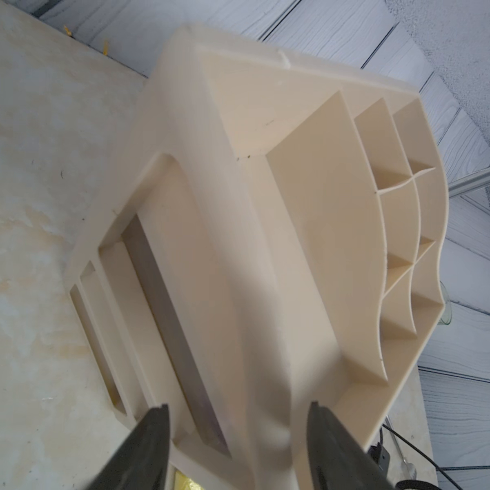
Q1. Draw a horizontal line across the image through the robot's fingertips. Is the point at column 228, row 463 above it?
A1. No.

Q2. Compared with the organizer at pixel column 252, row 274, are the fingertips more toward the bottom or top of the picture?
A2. The fingertips are nearer the bottom of the picture than the organizer at pixel column 252, row 274.

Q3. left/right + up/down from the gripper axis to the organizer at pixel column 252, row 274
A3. 0.6 centimeters right and 5.0 centimeters up to line up with the organizer.

